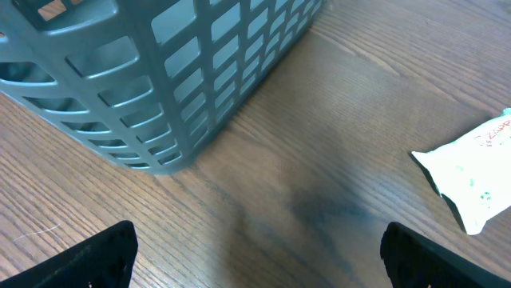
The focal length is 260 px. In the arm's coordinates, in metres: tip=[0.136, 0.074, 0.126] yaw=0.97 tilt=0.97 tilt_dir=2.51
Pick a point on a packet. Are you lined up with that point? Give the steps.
Packet: pixel (467, 165)
Where the gripper would land if it went straight down: (247, 266)
Offset right in the picture ≈ 0.210 m
Offset up in the picture ≈ 0.090 m
Picture right, in the arm's axes = (cos(yaw), sin(yaw)) = (cos(0.97), sin(0.97)) = (0.565, 0.825)
Picture up, in the arm's axes = (-sin(yaw), cos(yaw)) = (-0.825, 0.565)
Move = offset right * picture right + offset up * picture up = 0.210 * (0.565, 0.825) + 0.090 * (-0.825, 0.565) = (0.044, 0.224) m
Target = tip + move = (0.136, 0.074) + (0.044, 0.224) = (0.180, 0.298) m
Length of the move = sqrt(0.044^2 + 0.224^2) = 0.228 m
Lined up (within 0.02 m)? 0.228 >= 0.02, so no
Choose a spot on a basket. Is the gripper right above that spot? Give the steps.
Basket: pixel (137, 71)
Where the gripper would land if it went straight down: (247, 266)
Offset right in the picture ≈ -0.051 m
Offset up in the picture ≈ 0.062 m
Picture right, in the arm's axes = (cos(yaw), sin(yaw)) = (cos(0.97), sin(0.97)) = (0.565, 0.825)
Picture up, in the arm's axes = (-sin(yaw), cos(yaw)) = (-0.825, 0.565)
Move = offset right * picture right + offset up * picture up = -0.051 * (0.565, 0.825) + 0.062 * (-0.825, 0.565) = (-0.080, -0.007) m
Target = tip + move = (0.136, 0.074) + (-0.080, -0.007) = (0.056, 0.067) m
Length of the move = sqrt((-0.080)^2 + (-0.007)^2) = 0.080 m
Lined up (within 0.02 m)? 0.080 >= 0.02, so no
